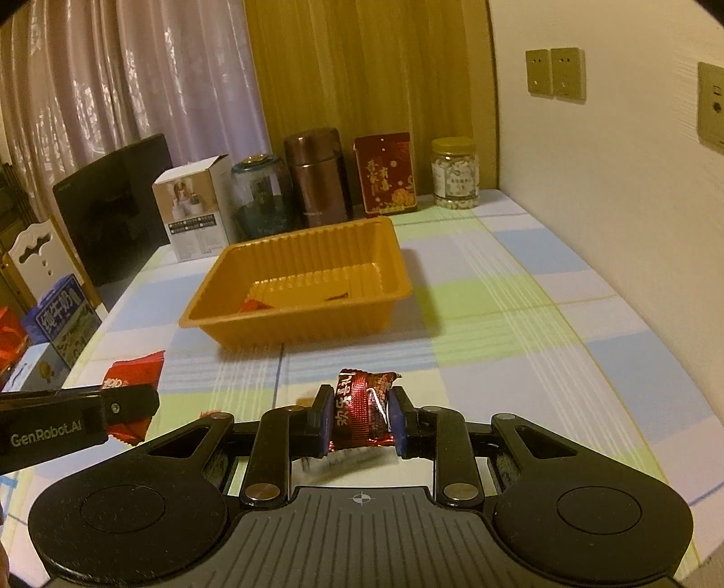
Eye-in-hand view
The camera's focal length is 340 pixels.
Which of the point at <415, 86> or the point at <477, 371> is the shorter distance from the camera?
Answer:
the point at <477, 371>
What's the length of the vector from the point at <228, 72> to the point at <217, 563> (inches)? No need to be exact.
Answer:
approx. 65 inches
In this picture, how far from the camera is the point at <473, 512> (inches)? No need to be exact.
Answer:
approx. 2 inches
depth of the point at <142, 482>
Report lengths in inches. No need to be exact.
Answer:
approx. 2 inches
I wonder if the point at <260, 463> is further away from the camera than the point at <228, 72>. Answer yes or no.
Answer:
no
